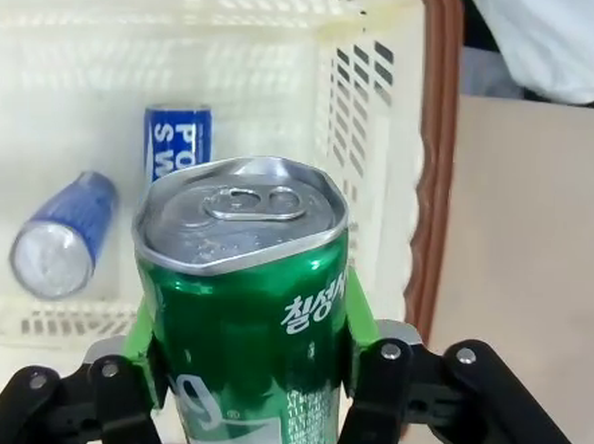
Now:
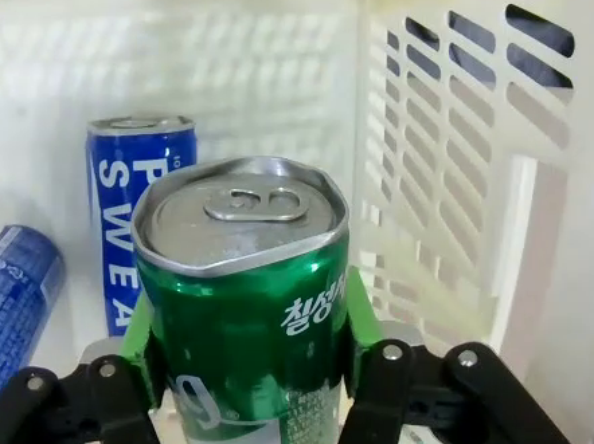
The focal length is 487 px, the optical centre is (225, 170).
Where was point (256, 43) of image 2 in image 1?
[250, 61]
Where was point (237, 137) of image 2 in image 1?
[236, 119]
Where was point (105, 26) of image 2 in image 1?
[156, 46]
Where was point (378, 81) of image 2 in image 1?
[324, 86]
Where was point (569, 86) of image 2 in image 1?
[393, 80]
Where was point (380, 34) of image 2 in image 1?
[326, 56]
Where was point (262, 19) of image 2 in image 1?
[254, 46]
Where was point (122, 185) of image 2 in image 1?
[168, 140]
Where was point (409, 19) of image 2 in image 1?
[337, 49]
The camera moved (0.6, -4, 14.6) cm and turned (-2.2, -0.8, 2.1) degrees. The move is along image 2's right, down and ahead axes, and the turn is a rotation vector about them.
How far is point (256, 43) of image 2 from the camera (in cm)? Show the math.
Same point in image 1: (250, 61)
Lens distortion: small
Corrected for the turn = (250, 61) rotated by (2.2, 0.8, -2.1) degrees = (253, 40)
Shift in x = 253 - 256 = -3 px, too small to triangulate
Estimated depth ≈ 23.7 cm
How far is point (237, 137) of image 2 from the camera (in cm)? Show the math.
Same point in image 1: (236, 119)
Lens distortion: small
Corrected for the turn = (236, 119) rotated by (2.2, 0.8, -2.1) degrees = (241, 99)
Shift in y = 99 - 137 = -38 px
Pixels from centre = 99 - 170 = -71 px
Depth = (focal length · move down - pixels from centre · move ahead) / shift = (487 · (-4) - (-71) · 14.6) / (-38) = (-1948 - (-1036.6)) / (-38) = -911.4 / (-38) = 24.0 cm
